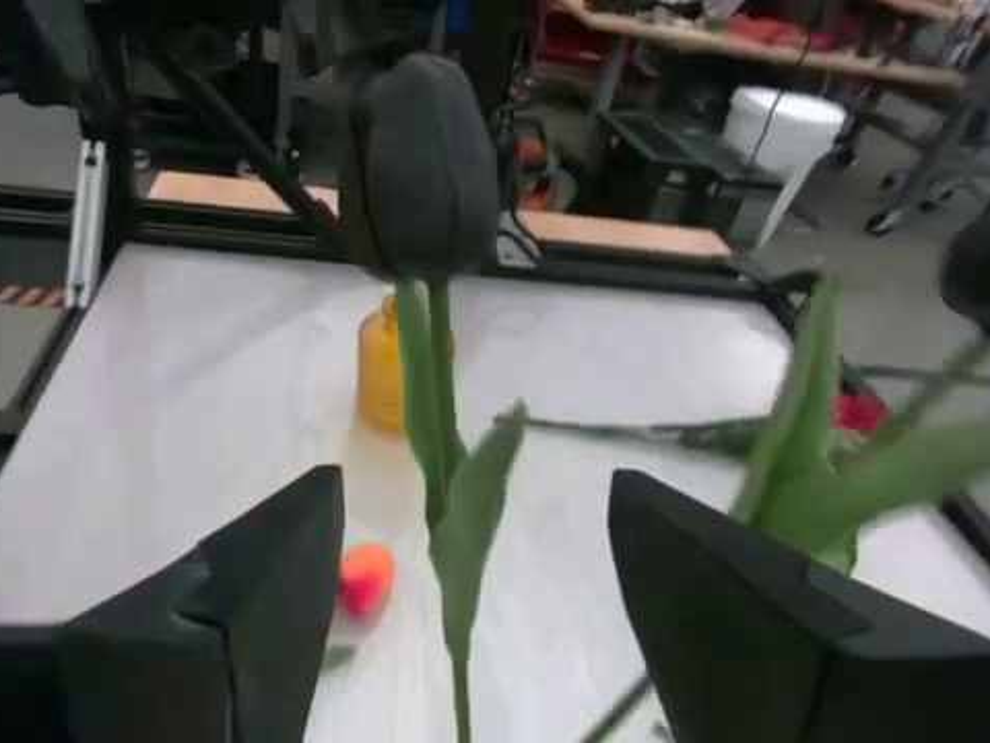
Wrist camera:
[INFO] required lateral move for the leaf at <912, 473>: right
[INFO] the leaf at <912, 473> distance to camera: 14.0 centimeters
